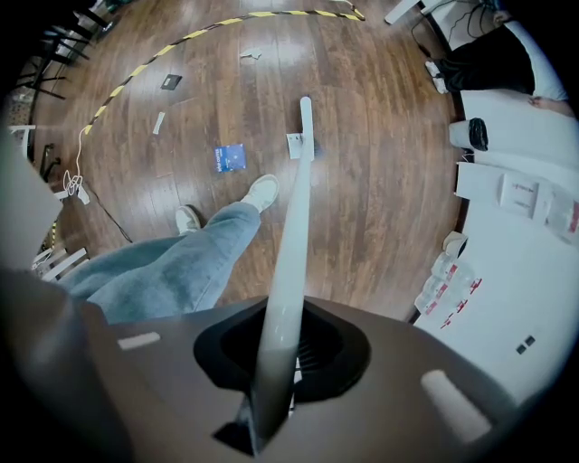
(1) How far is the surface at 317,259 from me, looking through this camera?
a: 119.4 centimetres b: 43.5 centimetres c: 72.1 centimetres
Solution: c
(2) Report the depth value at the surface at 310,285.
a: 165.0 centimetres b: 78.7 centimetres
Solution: b
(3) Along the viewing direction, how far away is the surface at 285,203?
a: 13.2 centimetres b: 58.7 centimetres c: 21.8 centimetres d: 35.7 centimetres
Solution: b
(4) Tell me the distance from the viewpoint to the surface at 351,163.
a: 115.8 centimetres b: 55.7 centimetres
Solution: b
